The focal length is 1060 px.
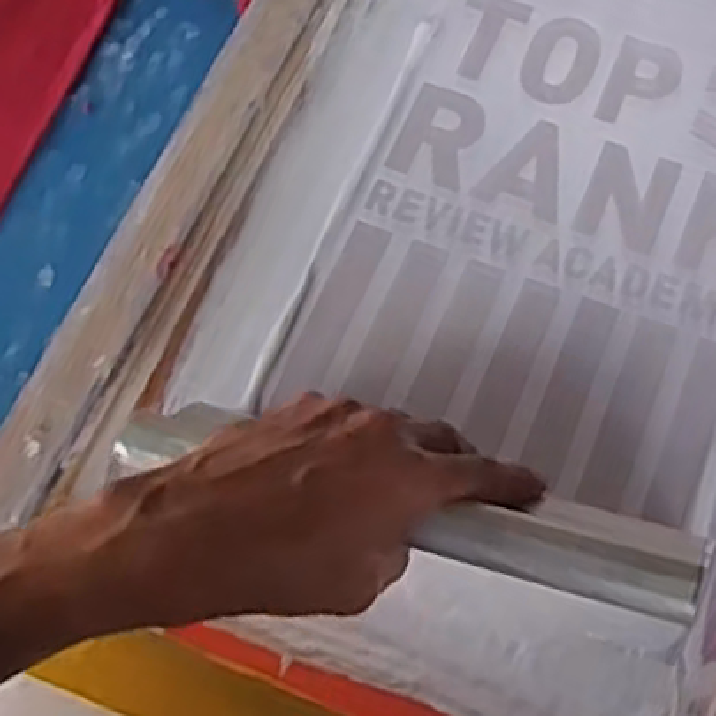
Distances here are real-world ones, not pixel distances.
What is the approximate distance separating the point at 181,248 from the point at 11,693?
1044 mm

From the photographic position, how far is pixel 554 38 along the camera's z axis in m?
0.671

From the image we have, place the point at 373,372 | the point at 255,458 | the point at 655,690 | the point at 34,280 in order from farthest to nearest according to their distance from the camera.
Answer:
the point at 34,280, the point at 373,372, the point at 655,690, the point at 255,458

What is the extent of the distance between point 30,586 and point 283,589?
0.089 m

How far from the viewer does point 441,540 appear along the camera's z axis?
0.433 meters

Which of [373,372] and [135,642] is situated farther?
[373,372]

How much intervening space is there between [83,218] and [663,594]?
438 mm

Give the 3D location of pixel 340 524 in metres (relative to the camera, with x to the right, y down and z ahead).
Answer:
(-0.006, 0.062, 0.407)

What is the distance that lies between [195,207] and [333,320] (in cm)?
10.3

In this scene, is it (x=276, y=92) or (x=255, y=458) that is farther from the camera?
(x=276, y=92)

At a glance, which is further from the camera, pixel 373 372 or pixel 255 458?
pixel 373 372

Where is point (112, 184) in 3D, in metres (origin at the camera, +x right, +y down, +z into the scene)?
(-0.151, -0.109, 0.688)

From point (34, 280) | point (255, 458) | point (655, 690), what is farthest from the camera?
point (34, 280)

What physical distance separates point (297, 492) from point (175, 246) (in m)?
0.262

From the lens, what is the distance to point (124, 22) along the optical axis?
72.7cm

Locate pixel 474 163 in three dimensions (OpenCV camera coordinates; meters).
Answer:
(0.072, -0.120, 0.649)

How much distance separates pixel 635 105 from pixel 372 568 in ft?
1.204

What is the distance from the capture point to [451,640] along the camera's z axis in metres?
0.548

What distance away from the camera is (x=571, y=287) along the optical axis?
2.004 feet

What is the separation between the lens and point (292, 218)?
0.649m

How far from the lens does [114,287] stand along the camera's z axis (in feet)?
2.039

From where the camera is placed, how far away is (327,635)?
566 mm

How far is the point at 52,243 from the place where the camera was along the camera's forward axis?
2.228 feet
